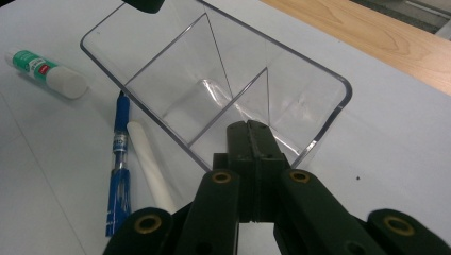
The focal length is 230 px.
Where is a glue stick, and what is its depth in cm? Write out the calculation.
Position in the image: (65, 81)
Edge pixels: (41, 81), (51, 62)
Span in pixels = √((51 - 41)² + (81 - 62)²) = 21 px
Actual span ≈ 2.1 cm
Distance = focal length × actual span / span in pixels = 230 × 2.1 / 21 = 23.0 cm
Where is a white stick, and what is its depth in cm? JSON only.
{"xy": [139, 140], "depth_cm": 19.4}
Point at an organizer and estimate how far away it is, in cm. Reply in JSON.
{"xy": [209, 75], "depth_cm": 23.2}
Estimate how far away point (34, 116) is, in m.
0.231
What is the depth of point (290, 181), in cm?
7.0
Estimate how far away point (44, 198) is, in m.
0.187
